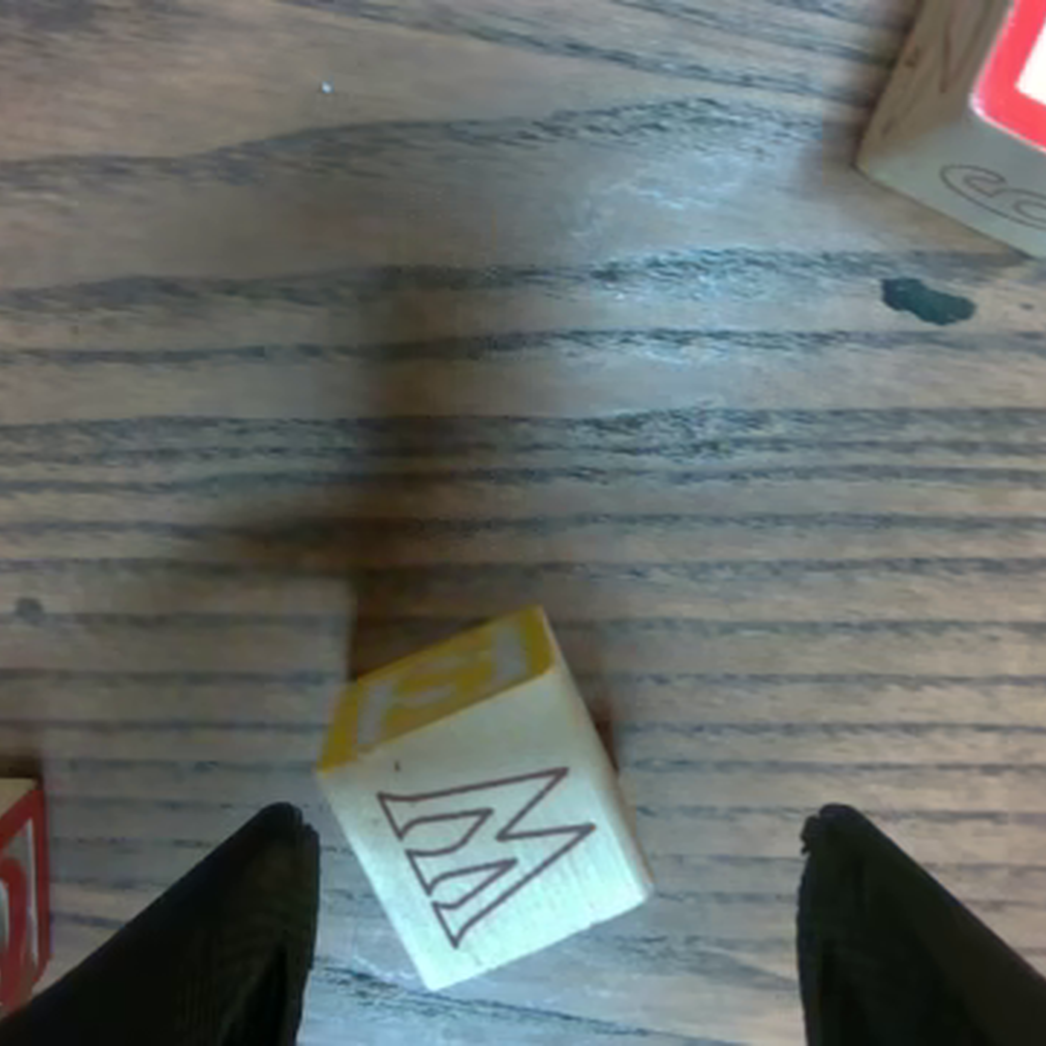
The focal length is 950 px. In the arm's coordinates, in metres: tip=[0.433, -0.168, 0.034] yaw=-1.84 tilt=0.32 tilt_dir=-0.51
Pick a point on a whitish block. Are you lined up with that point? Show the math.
Whitish block: at (463, 771)
Where the gripper would land: (530, 817)
Offset right in the picture ~ -0.008 m
Offset up in the picture ~ 0.005 m
Picture right, in the arm's axes = (cos(yaw), sin(yaw)) = (cos(-1.84), sin(-1.84)) = (-0.266, -0.964)
Picture up, in the arm's axes = (-sin(yaw), cos(yaw)) = (0.964, -0.266)
Move = offset right * picture right + offset up * picture up = -0.008 * (-0.266, -0.964) + 0.005 * (0.964, -0.266) = (0.007, 0.006) m
Target = tip + move = (0.433, -0.168) + (0.007, 0.006) = (0.440, -0.162) m
Distance to move = sqrt(0.007**2 + 0.006**2) = 0.009 m
Lined up (within 0.02 m)? 0.009 < 0.02, so yes
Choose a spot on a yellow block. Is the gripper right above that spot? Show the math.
Yellow block: at (501, 655)
Where the gripper would land: (530, 817)
Offset right in the picture ~ -0.003 m
Offset up in the picture ~ 0.015 m
Picture right, in the arm's axes = (cos(yaw), sin(yaw)) = (cos(-1.84), sin(-1.84)) = (-0.266, -0.964)
Picture up, in the arm's axes = (-sin(yaw), cos(yaw)) = (0.964, -0.266)
Move = offset right * picture right + offset up * picture up = -0.003 * (-0.266, -0.964) + 0.015 * (0.964, -0.266) = (0.015, -0.001) m
Target = tip + move = (0.433, -0.168) + (0.015, -0.001) = (0.448, -0.169) m
Distance to move = sqrt(0.015**2 + (-0.001)**2) = 0.015 m
Lined up (within 0.02 m)? 0.015 < 0.02, so yes
